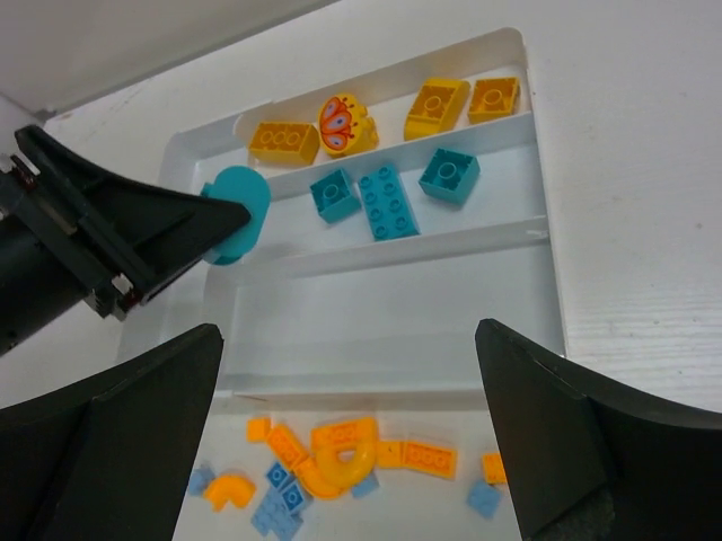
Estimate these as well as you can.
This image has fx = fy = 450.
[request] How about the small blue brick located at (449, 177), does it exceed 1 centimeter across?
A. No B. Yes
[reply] B.
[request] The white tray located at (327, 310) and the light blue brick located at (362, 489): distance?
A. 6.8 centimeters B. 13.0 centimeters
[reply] B.
